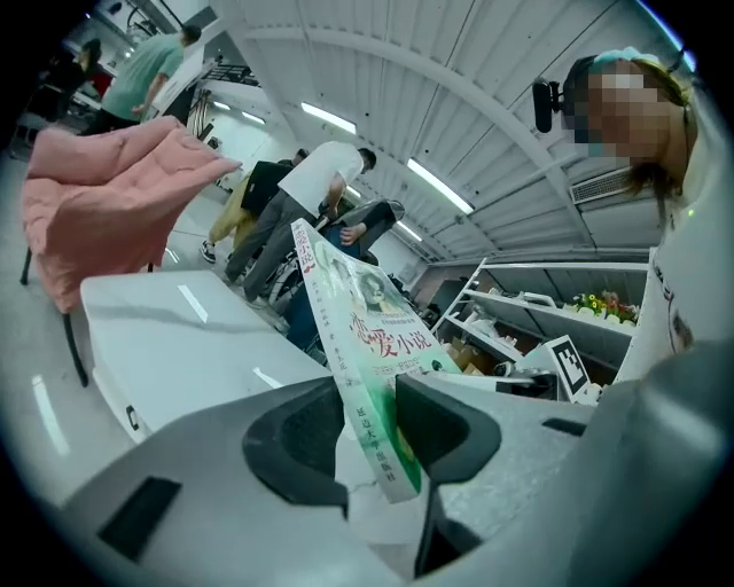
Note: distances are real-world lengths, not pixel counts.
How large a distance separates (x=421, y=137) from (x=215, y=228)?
2.94 meters

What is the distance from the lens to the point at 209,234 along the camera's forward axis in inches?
50.23

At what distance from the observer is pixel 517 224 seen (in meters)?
2.22

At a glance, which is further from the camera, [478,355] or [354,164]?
[478,355]

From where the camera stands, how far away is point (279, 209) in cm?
114.4

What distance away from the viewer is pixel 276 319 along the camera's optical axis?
1415 millimetres

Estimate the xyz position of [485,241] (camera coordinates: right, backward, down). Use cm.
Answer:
(252.7, -327.3, -110.1)

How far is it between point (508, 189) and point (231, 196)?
3327mm

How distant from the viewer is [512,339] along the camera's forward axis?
1.18 meters

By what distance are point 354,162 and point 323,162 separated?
0.23 meters

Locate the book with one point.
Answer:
[367, 333]

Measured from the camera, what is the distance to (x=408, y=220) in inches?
195.20

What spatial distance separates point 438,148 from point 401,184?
5.362 ft

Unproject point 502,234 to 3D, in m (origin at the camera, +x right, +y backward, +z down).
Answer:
(2.528, -2.719, -1.090)

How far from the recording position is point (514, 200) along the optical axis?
1.91m

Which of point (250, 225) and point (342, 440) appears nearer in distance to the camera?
point (342, 440)

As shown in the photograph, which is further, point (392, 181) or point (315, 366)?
point (392, 181)

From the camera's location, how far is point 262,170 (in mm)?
1278
